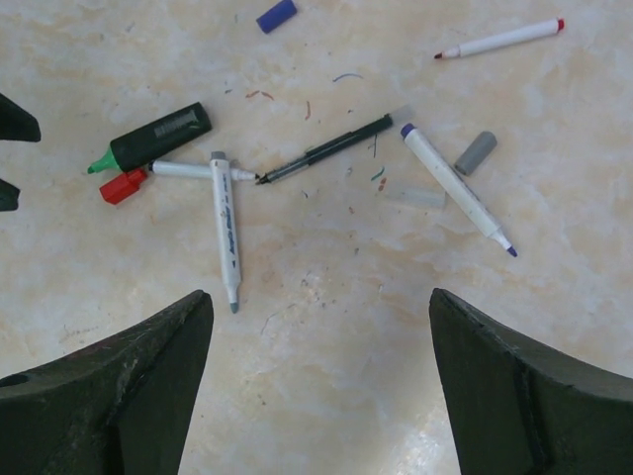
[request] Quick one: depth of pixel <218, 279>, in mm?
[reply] It's 305 mm away.
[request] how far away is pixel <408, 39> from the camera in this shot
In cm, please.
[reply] Around 31.0 cm.
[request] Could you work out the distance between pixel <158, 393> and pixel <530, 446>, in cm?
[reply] Straight line: 8.0 cm.
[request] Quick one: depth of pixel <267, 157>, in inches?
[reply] It's about 12.3 in away.
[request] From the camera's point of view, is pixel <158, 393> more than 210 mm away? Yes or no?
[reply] No
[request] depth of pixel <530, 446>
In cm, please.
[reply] 7.5 cm.
